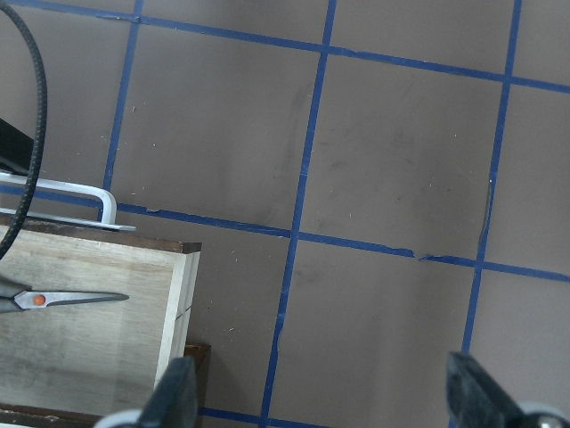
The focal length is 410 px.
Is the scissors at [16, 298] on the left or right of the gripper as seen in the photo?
left

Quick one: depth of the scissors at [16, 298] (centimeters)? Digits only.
37.5

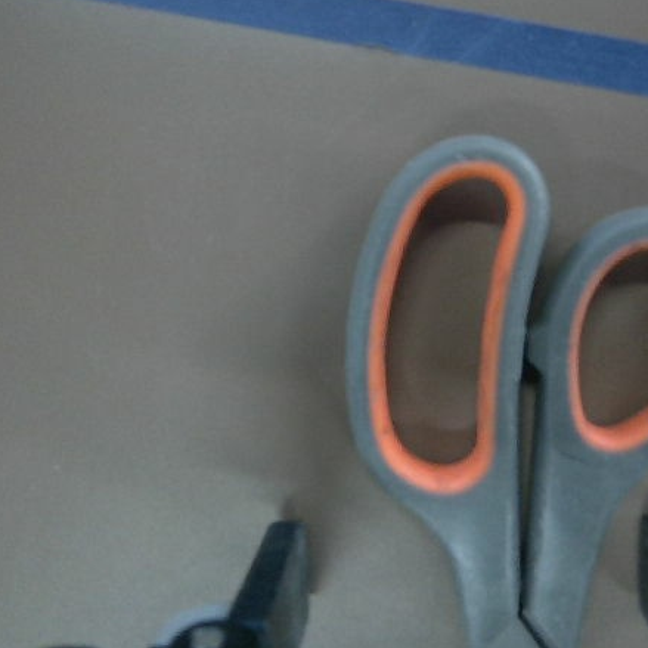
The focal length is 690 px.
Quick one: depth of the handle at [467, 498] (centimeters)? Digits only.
13.9

